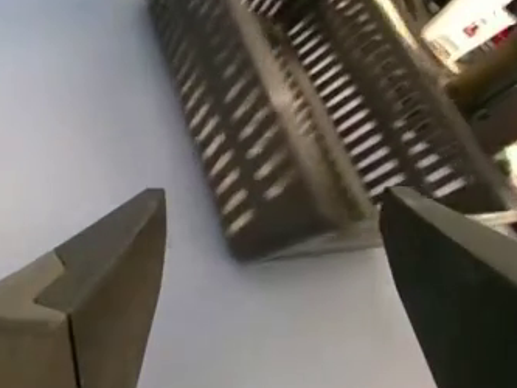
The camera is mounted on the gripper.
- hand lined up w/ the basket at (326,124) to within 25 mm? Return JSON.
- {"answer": false}
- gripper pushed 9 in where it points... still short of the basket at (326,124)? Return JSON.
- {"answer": false}
